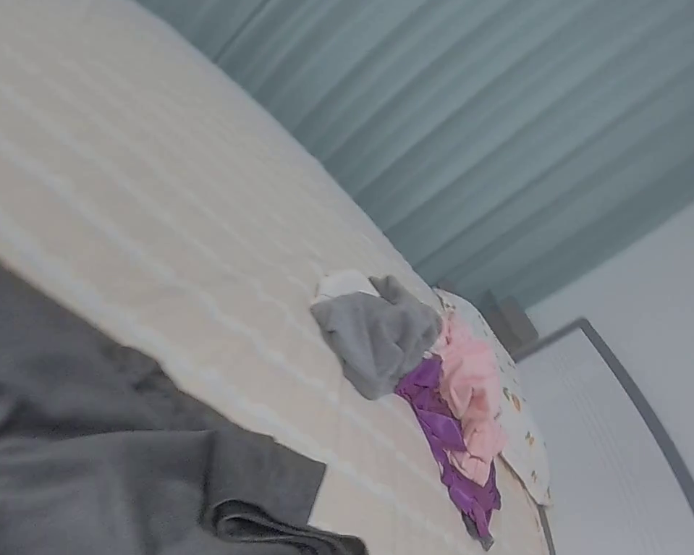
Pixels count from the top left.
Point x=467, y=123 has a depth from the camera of 149.6 centimetres.
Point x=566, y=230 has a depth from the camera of 164.2 centimetres.
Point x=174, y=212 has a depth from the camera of 37.8 centimetres.
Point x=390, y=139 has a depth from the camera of 153.6 centimetres.
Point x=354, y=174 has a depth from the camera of 159.4 centimetres.
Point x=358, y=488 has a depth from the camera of 32.8 centimetres.
